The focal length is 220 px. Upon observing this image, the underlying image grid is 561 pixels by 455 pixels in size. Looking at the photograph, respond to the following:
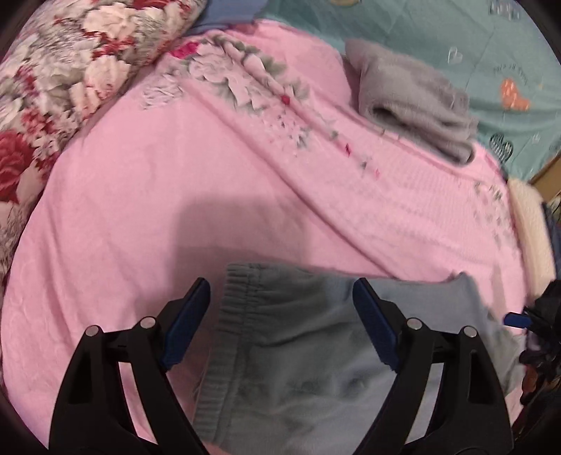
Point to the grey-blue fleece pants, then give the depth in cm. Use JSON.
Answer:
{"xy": [309, 354], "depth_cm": 10.9}

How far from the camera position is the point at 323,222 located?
168 mm

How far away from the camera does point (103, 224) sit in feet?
0.391

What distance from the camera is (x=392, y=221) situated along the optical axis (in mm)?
189

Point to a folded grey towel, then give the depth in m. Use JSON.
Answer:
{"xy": [414, 98], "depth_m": 0.191}

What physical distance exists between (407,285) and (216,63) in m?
0.335

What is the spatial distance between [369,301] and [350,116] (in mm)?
232

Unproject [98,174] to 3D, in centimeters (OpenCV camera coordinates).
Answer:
(-15.4, -4.1, 13.1)

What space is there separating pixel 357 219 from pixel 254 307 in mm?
114

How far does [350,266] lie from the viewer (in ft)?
0.515

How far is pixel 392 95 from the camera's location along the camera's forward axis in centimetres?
19.0

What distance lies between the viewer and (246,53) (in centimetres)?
21.8

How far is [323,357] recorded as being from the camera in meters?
0.110

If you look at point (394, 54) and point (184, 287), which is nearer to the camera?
point (184, 287)

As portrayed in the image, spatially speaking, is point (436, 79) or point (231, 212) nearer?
point (231, 212)

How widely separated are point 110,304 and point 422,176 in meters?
0.351

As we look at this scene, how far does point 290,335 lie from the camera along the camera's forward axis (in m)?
0.112

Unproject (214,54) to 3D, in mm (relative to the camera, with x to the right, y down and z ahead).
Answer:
(-94, -242, 228)

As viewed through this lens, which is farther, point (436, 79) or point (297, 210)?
point (436, 79)
